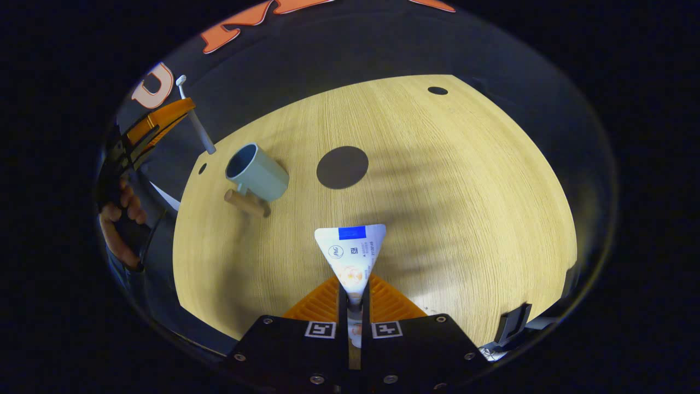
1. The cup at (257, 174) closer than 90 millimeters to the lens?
No.
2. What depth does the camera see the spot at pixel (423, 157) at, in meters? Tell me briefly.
The camera sees the spot at pixel (423, 157) at a depth of 0.24 meters.
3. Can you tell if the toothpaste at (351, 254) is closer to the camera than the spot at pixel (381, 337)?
No.
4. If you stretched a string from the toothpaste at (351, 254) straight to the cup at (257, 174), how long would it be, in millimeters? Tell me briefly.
The estimated distance from the cup at (257, 174) to the toothpaste at (351, 254) is 194 millimeters.
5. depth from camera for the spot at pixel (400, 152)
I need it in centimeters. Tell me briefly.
The estimated depth of the spot at pixel (400, 152) from the camera is 26 centimeters.
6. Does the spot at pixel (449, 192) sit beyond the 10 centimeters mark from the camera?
Yes.
